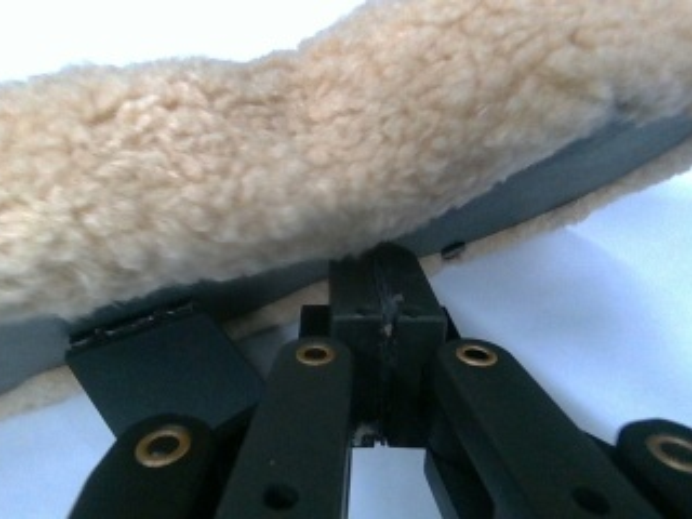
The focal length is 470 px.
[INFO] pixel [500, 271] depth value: 0.177 m
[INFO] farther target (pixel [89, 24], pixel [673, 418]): Pixel [89, 24]
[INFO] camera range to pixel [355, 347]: 0.081 m
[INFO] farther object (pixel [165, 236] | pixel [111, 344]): Pixel [111, 344]
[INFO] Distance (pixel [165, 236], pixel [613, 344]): 0.151 m
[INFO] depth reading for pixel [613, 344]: 0.163 m
